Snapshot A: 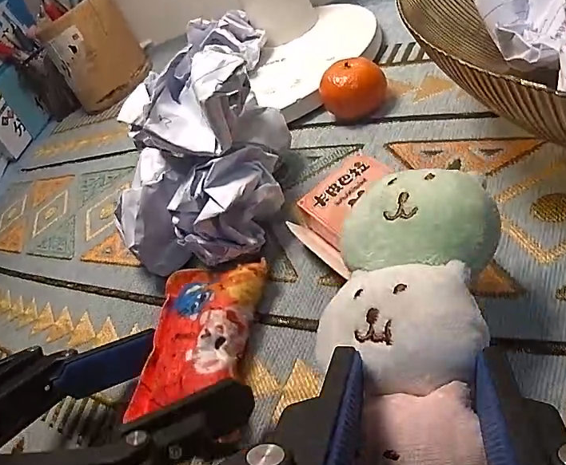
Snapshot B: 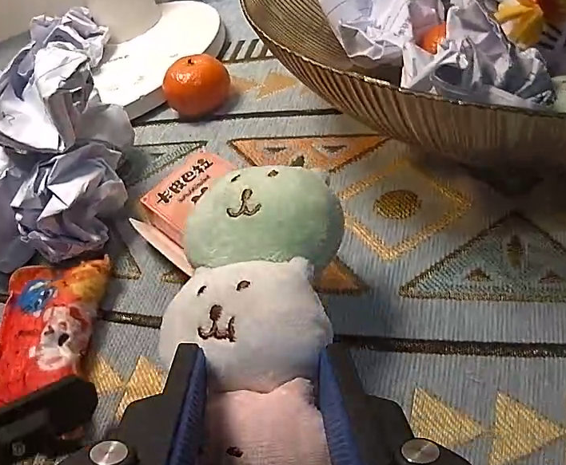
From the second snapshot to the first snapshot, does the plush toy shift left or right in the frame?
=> Right
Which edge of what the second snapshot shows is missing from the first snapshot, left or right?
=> Right
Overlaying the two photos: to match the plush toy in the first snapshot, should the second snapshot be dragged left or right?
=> Right
